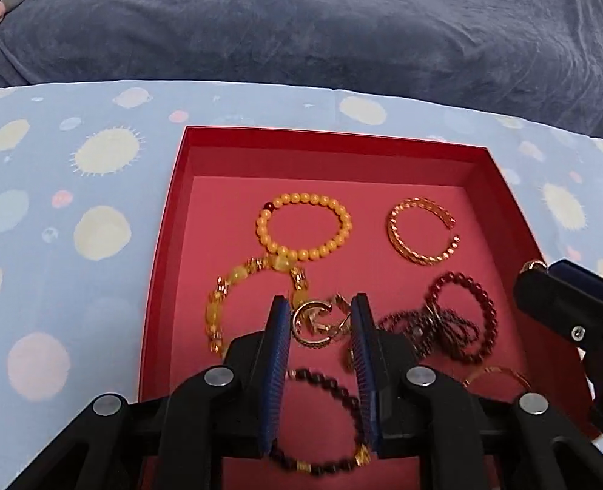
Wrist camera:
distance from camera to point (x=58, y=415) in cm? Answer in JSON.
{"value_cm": 16.8}

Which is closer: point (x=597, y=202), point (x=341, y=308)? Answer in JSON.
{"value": "point (x=341, y=308)"}

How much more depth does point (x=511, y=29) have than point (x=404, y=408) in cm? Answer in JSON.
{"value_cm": 66.4}

